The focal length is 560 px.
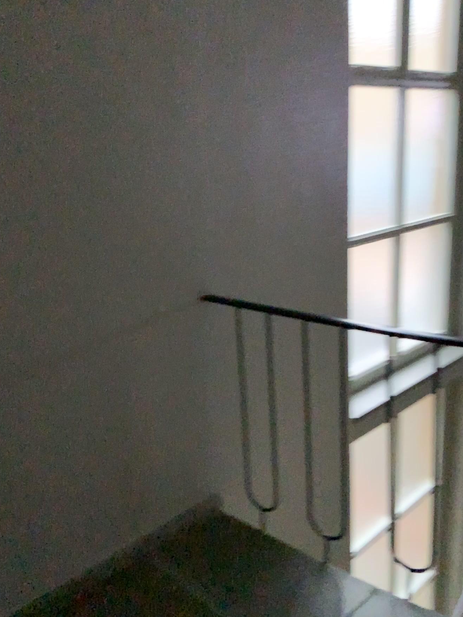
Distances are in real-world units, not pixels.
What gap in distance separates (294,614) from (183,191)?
1432 millimetres

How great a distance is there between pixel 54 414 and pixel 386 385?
211 centimetres

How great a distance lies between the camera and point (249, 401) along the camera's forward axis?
236 cm

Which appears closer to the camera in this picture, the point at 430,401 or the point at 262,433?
the point at 262,433

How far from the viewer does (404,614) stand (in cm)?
176

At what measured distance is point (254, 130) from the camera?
7.01 feet

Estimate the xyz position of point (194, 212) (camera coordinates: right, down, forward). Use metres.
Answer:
(-0.13, -0.34, 2.00)

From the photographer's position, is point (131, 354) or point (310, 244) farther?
point (310, 244)

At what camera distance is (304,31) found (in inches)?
87.5

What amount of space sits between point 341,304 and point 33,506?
5.31 ft

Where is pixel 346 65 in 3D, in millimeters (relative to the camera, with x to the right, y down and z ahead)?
(506, -1068, 2447)

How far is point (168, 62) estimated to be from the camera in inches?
71.9

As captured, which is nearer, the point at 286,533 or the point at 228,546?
the point at 228,546

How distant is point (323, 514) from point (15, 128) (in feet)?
5.74

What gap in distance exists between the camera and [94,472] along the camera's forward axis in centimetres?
190

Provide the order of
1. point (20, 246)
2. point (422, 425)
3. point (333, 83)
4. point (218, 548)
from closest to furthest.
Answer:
point (20, 246)
point (218, 548)
point (333, 83)
point (422, 425)

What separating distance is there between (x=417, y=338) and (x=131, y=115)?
4.94 ft

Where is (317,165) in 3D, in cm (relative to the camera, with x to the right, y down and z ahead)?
(38, -62, 242)

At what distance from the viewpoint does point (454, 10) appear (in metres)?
3.68

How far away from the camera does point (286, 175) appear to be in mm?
2296

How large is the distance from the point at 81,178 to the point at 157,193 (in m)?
0.28

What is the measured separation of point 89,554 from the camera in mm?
1933

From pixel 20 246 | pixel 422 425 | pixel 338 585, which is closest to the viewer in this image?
pixel 20 246
